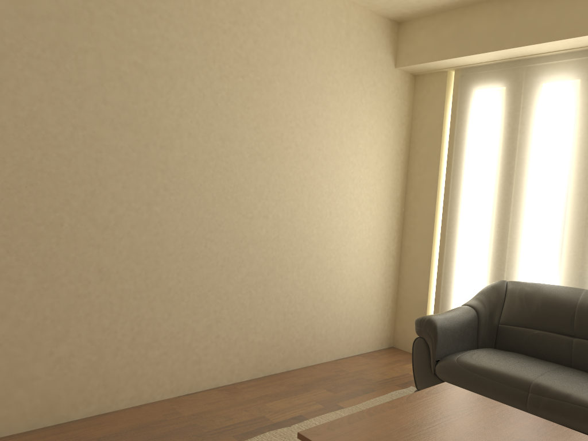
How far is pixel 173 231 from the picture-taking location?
10.8 feet

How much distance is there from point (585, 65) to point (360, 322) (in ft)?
8.83

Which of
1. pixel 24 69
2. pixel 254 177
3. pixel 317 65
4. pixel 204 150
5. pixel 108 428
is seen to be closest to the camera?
pixel 24 69

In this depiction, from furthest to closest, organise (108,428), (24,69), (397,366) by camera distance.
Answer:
(397,366) → (108,428) → (24,69)

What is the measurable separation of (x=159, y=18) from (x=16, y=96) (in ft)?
3.21

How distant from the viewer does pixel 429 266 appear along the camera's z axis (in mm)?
4637

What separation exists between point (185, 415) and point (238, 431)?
38 cm

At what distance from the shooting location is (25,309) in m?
2.76

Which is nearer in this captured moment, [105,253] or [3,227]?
[3,227]

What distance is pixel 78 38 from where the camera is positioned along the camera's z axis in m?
2.82

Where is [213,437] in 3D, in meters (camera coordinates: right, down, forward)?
(-0.46, 1.24, 2.91)

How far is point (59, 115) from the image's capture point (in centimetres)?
279

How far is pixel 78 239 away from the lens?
2914mm

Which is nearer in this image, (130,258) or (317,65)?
(130,258)

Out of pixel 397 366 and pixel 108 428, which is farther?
pixel 397 366

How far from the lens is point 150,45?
3.09 metres

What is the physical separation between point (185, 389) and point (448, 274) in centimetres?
242

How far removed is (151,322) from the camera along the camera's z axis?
3.25 metres

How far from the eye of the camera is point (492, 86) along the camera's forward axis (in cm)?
418

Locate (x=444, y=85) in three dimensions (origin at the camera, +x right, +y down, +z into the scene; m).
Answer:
(1.35, -1.21, 4.54)

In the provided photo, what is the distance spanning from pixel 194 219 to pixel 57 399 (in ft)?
4.37

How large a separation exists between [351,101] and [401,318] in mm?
2090

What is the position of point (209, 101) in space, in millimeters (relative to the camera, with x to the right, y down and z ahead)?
(-560, -789, 3388)
